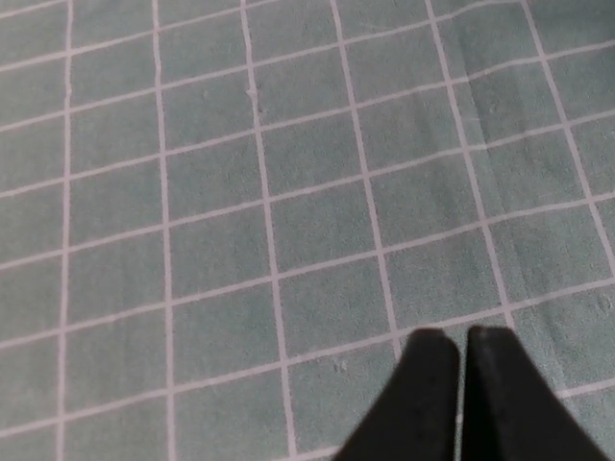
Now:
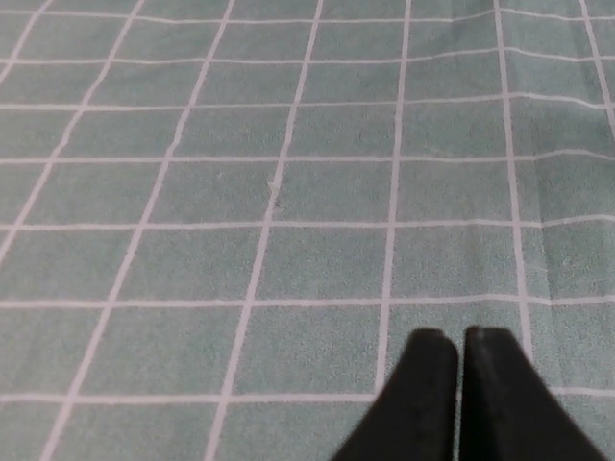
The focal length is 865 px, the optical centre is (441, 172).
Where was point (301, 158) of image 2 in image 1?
[265, 62]
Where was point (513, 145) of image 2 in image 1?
[432, 6]
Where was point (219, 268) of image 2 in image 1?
[234, 177]
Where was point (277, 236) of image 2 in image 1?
[269, 139]
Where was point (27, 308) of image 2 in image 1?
[107, 244]
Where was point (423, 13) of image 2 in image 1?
out of view
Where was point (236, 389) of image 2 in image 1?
[280, 269]
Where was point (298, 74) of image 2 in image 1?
out of view
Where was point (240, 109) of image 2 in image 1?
[199, 22]
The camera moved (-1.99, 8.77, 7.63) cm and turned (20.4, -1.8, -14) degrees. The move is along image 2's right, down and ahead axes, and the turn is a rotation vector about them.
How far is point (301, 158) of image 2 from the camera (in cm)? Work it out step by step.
In image 1: (265, 62)
Lens distortion: small
Corrected for the turn = (265, 62) rotated by (-20.4, 1.8, 14) degrees = (285, 334)
Disparity in y = 334 - 158 = 176 px
Pixels from centre = 334 - 172 = 162 px
Depth = (focal length * move down - pixels from centre * move ahead) / disparity = (865 * 8.77 - 162 * 7.63) / 176 = (7586.05 - 1236.06) / 176 = 6349.99 / 176 = 36.1 cm
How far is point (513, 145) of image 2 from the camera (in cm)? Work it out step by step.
In image 1: (432, 6)
Lens distortion: small
Corrected for the turn = (432, 6) rotated by (-20.4, 1.8, 14) degrees = (462, 320)
Disparity in y = 320 - 145 = 175 px
Pixels from centre = 320 - 172 = 148 px
Depth = (focal length * move down - pixels from centre * move ahead) / disparity = (865 * 8.77 - 148 * 7.63) / 175 = (7586.05 - 1129.24) / 175 = 6456.81 / 175 = 36.9 cm
